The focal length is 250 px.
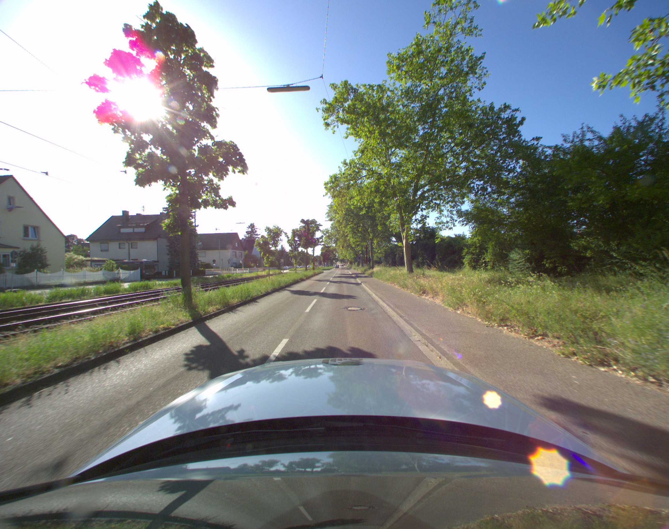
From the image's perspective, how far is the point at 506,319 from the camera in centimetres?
551

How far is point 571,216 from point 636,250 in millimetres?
2300

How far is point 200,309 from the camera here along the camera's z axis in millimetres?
7655

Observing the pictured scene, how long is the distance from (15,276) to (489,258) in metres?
35.1

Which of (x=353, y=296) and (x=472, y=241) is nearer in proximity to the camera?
(x=353, y=296)

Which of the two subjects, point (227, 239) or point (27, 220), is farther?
point (227, 239)

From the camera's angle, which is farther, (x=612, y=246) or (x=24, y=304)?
(x=24, y=304)

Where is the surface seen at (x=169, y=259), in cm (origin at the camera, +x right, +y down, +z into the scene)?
(-2775, -59, 4083)

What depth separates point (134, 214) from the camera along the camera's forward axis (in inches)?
1797

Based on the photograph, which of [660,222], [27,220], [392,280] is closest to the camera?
[660,222]

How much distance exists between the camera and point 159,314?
6.57 meters

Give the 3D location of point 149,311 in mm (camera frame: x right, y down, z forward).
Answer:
(-4987, 1266, 6570)

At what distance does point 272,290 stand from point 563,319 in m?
12.5

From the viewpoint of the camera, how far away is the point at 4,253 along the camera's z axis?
860 inches

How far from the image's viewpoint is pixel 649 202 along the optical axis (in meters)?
8.45

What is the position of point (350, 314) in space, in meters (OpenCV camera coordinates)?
(0.34, 1.56, 7.64)

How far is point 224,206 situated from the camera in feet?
34.5

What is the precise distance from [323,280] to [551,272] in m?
16.9

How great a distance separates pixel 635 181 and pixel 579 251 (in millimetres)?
4980

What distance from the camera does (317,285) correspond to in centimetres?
1855

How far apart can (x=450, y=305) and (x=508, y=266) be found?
9.55 metres

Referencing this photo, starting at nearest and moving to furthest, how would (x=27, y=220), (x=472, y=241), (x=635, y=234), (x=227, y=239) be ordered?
(x=635, y=234), (x=472, y=241), (x=27, y=220), (x=227, y=239)

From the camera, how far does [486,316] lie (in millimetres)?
5946
